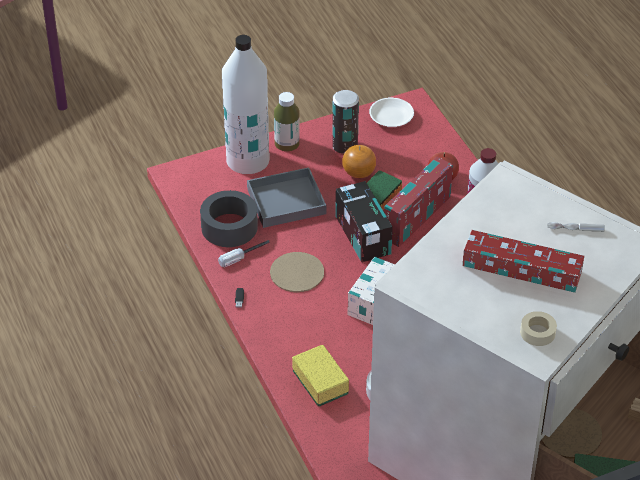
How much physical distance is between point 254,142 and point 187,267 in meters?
0.87

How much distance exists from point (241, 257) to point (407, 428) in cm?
61.6

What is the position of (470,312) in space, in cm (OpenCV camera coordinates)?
(22.8, 11.0, 249.6)

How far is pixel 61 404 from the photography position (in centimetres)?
379.5

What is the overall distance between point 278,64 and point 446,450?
7.189ft

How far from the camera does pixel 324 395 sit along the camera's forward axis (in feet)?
9.55

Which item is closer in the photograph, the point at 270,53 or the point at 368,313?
the point at 368,313

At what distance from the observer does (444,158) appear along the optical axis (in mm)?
3301

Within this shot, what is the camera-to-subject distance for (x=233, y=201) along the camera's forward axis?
3246mm

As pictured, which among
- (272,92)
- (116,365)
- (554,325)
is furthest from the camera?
(272,92)

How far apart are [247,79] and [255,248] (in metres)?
0.33

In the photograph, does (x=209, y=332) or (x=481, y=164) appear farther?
(x=209, y=332)

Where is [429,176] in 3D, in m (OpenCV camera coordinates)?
(0.213, -0.124, 3.217)

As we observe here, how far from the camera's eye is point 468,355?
97.66 inches

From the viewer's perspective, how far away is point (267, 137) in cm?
332.3

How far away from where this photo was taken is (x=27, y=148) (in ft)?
14.48

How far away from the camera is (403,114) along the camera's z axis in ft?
11.41
